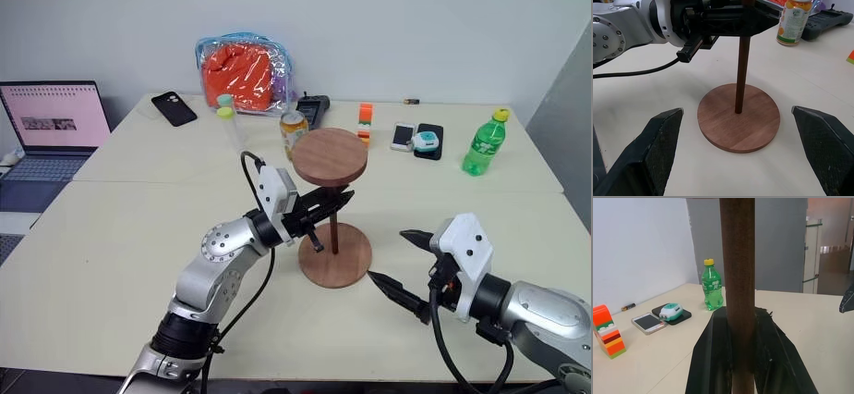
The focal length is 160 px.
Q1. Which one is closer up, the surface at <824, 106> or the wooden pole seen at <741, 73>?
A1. the wooden pole seen at <741, 73>

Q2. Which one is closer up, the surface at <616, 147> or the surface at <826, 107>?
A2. the surface at <616, 147>

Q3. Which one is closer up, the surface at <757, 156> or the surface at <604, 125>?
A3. the surface at <757, 156>

